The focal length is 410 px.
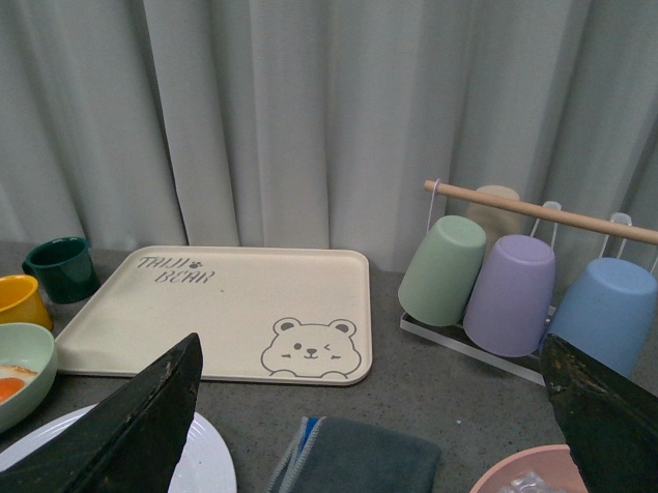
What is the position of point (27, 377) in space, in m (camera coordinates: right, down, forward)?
(-0.320, 0.139, 0.432)

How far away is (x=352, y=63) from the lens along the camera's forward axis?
0.51 meters

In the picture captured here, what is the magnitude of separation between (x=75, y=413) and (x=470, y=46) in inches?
23.67

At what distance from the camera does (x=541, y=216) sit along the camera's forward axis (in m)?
0.45

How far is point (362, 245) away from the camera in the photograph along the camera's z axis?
64.3 cm

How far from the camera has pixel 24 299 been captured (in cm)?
47.3

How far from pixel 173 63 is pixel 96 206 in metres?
0.31

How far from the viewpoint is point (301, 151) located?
56.0 cm

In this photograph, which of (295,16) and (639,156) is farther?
(639,156)

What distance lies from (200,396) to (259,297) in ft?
0.56

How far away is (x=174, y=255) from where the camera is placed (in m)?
0.66

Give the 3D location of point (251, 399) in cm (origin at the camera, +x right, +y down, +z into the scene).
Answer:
(-8.1, 15.9, 42.6)

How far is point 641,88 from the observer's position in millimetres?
472

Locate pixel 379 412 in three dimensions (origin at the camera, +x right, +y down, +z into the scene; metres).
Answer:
(0.051, 0.167, 0.410)

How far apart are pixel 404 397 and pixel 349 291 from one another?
18.9 centimetres

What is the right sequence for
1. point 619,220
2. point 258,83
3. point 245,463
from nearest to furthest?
point 245,463 < point 619,220 < point 258,83

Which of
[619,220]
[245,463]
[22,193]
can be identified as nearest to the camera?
[245,463]

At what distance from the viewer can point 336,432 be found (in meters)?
0.38

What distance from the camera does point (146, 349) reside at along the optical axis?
1.597ft

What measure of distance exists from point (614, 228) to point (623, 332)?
121 millimetres

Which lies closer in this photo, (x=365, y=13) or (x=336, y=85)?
(x=365, y=13)

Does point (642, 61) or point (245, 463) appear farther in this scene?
point (642, 61)

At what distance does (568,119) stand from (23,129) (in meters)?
0.76
